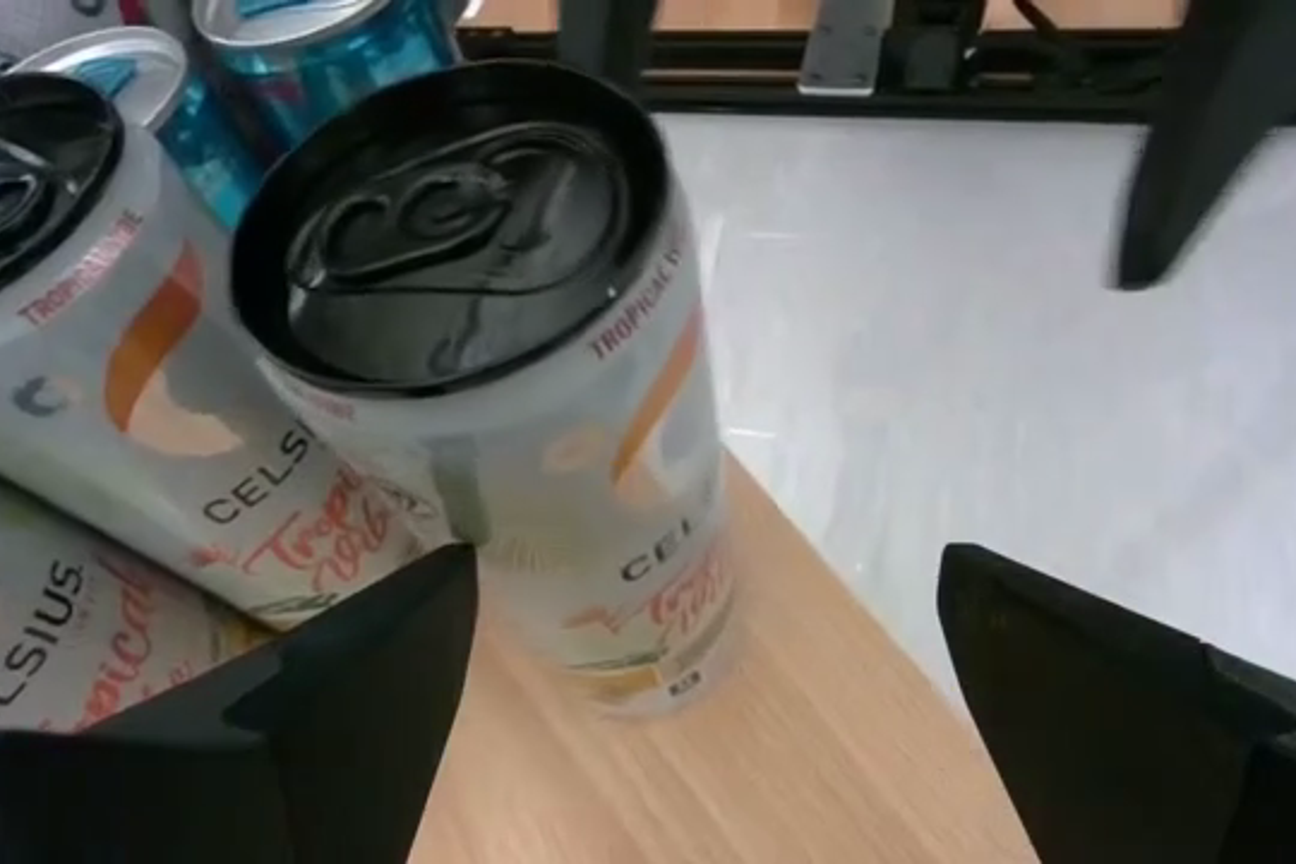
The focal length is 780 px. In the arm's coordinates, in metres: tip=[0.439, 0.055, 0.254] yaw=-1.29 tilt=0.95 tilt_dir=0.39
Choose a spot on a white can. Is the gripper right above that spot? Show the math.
White can: at (30, 632)
Going straight down, the gripper lands at: (736, 752)
Error right in the picture ≈ -0.116 m
Error up in the picture ≈ 0.001 m
Picture right, in the arm's axes = (cos(yaw), sin(yaw)) = (cos(-1.29), sin(-1.29)) = (0.277, -0.961)
Picture up, in the arm's axes = (-sin(yaw), cos(yaw)) = (0.961, 0.277)
Move = error right × picture right + error up × picture up = -0.116 × (0.277, -0.961) + 0.001 × (0.961, 0.277) = (-0.031, 0.112) m
Target = tip + move = (0.439, 0.055) + (-0.031, 0.112) = (0.408, 0.167) m
Length of the move = √((-0.031)² + 0.112²) = 0.116 m
Lined up (within 0.02 m)? 0.116 ≥ 0.02, so no
